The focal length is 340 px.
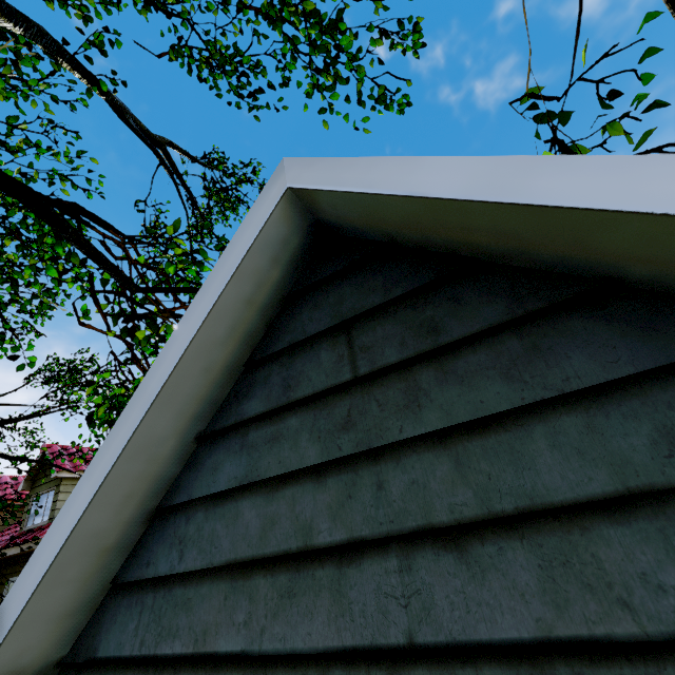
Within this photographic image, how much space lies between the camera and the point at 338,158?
1255mm

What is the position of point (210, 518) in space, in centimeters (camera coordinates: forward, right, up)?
(133, -50, -71)

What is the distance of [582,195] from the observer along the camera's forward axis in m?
0.76

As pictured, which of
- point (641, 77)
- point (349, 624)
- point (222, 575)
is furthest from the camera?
point (641, 77)

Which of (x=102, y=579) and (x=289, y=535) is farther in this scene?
(x=102, y=579)

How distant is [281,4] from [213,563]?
19.1 ft

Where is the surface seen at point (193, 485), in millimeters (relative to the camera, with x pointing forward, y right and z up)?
(1429, -609, -627)

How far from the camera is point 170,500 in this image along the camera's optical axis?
1463 millimetres

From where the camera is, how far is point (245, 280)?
138 cm

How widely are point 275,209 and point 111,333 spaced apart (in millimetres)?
3398

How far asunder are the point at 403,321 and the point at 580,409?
58 centimetres

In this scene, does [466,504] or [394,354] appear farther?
[394,354]

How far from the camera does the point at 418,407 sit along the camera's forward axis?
42.2 inches

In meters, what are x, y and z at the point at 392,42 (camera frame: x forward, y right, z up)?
(6.04, 0.99, 5.27)

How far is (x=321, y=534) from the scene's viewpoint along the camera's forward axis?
1.08m

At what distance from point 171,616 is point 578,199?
185 cm

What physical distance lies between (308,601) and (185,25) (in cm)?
797

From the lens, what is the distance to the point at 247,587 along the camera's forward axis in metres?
1.15

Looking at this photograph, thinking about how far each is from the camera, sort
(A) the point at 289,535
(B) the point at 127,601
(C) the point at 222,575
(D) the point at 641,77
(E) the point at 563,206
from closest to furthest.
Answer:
(E) the point at 563,206, (A) the point at 289,535, (C) the point at 222,575, (B) the point at 127,601, (D) the point at 641,77

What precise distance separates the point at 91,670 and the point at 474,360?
1.93 m

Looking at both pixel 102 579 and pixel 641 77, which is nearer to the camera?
pixel 102 579

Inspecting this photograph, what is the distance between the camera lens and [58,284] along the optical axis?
617cm

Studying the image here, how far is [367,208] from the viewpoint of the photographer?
3.95 ft
